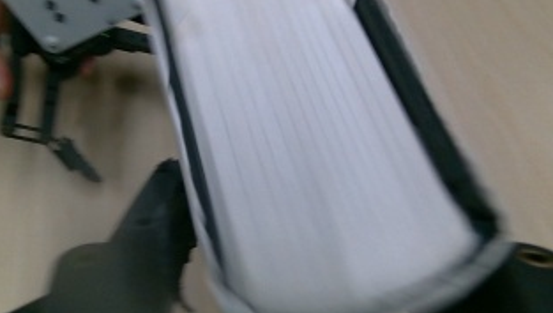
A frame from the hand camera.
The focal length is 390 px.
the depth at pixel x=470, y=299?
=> 3.1 inches
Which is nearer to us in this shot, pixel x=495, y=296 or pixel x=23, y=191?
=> pixel x=495, y=296
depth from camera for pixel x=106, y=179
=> 11.1 inches
